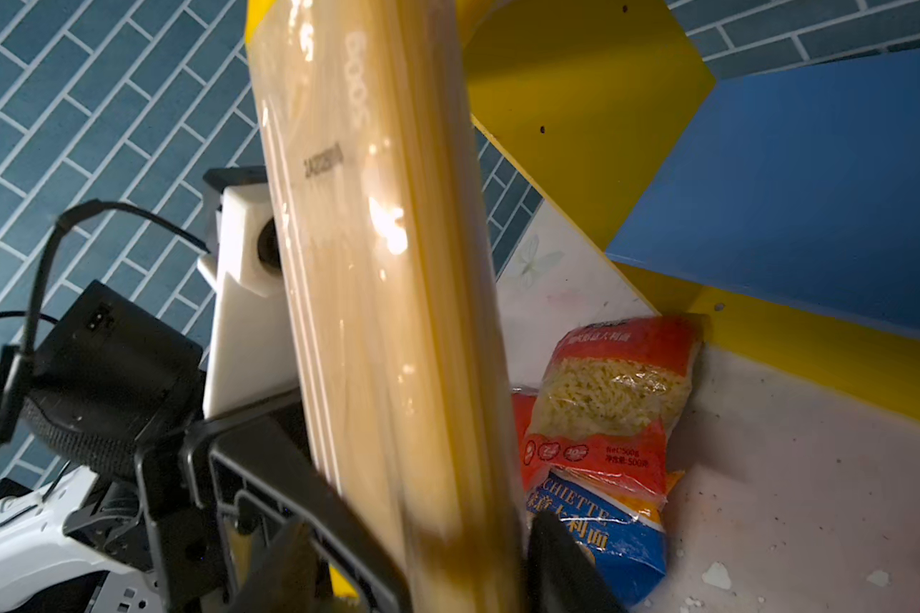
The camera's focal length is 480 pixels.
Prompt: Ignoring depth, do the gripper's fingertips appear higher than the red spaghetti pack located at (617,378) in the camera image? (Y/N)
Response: N

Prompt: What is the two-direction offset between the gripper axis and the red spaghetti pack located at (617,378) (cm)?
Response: Right 21 cm, down 23 cm

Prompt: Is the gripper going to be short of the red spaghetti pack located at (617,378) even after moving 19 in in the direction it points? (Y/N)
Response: N

